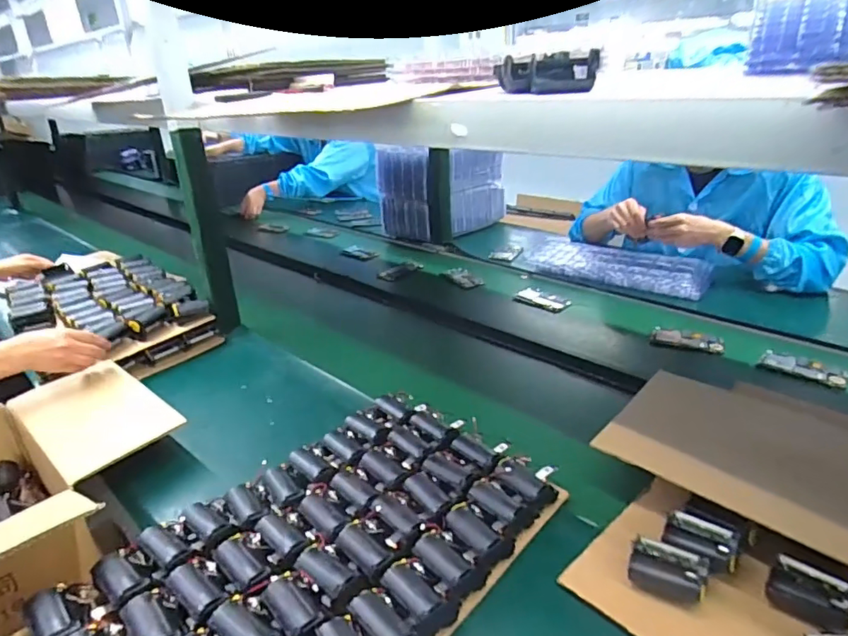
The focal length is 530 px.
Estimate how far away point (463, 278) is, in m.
1.377
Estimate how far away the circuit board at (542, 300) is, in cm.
123.4
